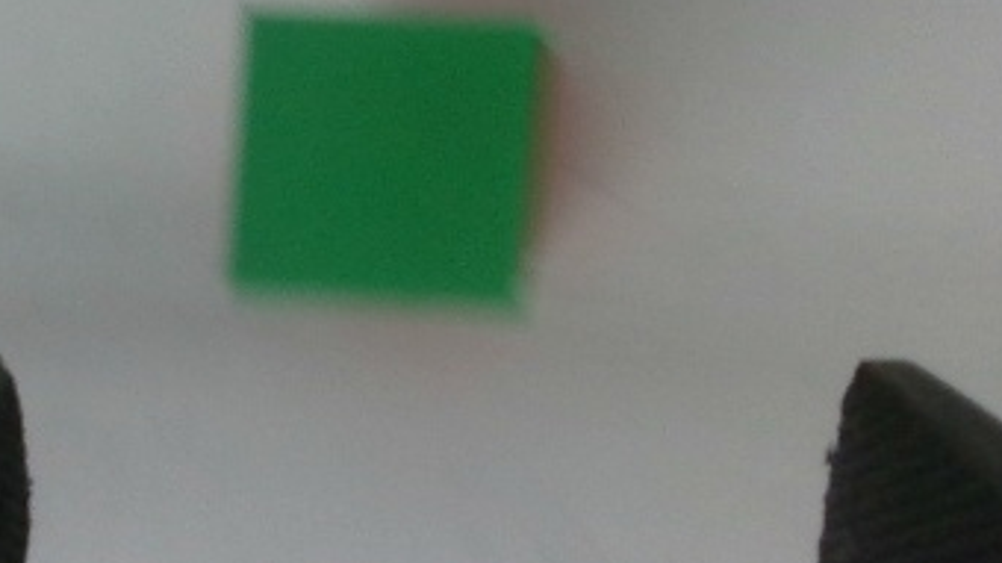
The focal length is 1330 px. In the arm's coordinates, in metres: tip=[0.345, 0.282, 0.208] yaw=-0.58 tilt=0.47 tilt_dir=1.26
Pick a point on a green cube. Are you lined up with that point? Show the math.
Green cube: at (387, 125)
Going straight down, the gripper lands at: (489, 329)
Gap right in the image ≈ -0.012 m
Gap up in the image ≈ 0.039 m
Image right, in the arm's axes = (cos(yaw), sin(yaw)) = (cos(-0.58), sin(-0.58)) = (0.836, -0.548)
Image up, in the arm's axes = (-sin(yaw), cos(yaw)) = (0.548, 0.836)
Move = gap right × image right + gap up × image up = -0.012 × (0.836, -0.548) + 0.039 × (0.548, 0.836) = (0.011, 0.039) m
Goal = tip + move = (0.345, 0.282) + (0.011, 0.039) = (0.356, 0.321) m
Distance to move = √(0.011² + 0.039²) = 0.041 m
Lined up (within 0.02 m)? 0.041 ≥ 0.02, so no
